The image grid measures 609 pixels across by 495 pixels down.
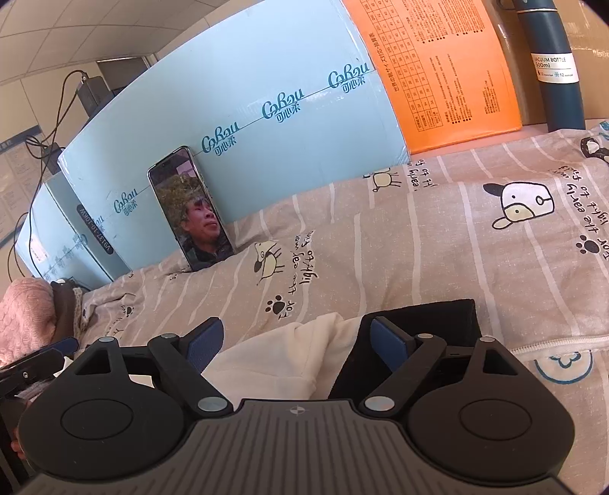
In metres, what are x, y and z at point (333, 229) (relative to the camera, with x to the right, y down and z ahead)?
(0.035, -0.021, 0.251)

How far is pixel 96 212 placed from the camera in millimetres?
377

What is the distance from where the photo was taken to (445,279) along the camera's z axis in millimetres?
170

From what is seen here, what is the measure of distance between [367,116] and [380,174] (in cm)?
7.6

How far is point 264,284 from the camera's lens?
25.7cm

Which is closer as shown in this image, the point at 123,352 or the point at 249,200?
the point at 123,352

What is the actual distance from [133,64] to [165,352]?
4.577 metres

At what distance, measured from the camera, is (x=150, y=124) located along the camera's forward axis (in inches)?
12.32

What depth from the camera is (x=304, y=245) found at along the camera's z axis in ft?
0.852

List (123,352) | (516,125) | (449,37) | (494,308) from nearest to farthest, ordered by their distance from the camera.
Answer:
1. (123,352)
2. (494,308)
3. (449,37)
4. (516,125)

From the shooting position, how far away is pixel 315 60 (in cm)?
28.1

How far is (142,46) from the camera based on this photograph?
107.98 inches

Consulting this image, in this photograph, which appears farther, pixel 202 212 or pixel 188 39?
pixel 188 39

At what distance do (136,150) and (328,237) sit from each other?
0.956ft

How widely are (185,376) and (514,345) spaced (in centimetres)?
14.8

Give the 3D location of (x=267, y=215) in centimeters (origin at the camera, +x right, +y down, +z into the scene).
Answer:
(-3.4, -4.8, 35.3)

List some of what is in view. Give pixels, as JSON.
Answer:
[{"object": "black band", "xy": [430, 324]}]

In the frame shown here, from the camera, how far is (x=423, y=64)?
0.300 m
